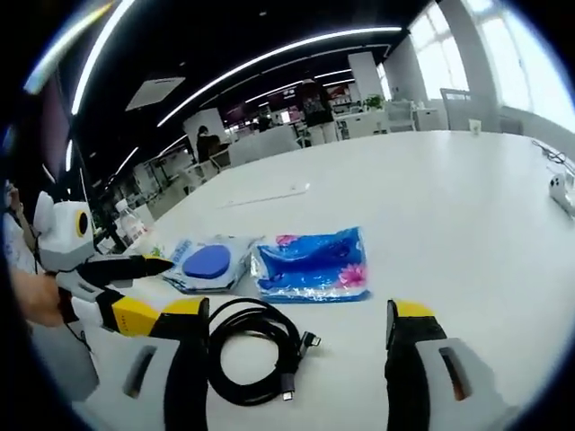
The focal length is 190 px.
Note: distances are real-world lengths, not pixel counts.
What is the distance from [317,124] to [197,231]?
2.46m

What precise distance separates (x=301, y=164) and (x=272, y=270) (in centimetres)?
52.5

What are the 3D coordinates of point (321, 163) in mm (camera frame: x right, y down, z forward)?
(84, -185, 621)

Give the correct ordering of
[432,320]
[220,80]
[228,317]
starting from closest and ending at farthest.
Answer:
[432,320] < [228,317] < [220,80]

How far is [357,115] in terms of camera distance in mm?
2526

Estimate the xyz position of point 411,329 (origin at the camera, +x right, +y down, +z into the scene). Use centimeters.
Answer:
(5.4, 5.2, 6.5)

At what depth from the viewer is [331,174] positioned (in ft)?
1.64

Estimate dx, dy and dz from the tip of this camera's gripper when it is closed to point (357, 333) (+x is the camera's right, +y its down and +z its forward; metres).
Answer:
(0.043, 0.048, 0.013)

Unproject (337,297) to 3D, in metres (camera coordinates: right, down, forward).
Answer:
(0.042, 0.081, 0.178)

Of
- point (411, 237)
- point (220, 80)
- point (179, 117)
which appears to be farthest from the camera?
point (179, 117)

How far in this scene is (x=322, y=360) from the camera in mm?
128

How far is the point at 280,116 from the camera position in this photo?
3142 millimetres

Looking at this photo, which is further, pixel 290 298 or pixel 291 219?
pixel 291 219

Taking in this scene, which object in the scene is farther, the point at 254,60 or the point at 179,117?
the point at 179,117

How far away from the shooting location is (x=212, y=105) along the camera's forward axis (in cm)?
486.5

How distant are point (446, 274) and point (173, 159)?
6158 mm

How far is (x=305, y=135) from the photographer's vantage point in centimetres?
293.2

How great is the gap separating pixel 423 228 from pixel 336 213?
0.15 meters

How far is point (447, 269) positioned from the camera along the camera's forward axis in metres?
0.15

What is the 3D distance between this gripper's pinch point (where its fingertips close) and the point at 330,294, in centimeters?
6.4

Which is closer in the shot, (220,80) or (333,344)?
(333,344)

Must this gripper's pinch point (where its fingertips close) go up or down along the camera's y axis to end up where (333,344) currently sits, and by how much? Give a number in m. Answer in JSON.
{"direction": "down", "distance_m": 0.056}

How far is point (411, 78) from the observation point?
9.573ft

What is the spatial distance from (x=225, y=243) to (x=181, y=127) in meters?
6.08

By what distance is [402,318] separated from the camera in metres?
0.07

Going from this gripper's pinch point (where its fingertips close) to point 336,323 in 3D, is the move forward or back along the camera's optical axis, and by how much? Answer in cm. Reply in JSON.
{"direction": "forward", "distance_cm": 2.9}

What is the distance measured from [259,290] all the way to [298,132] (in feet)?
10.37
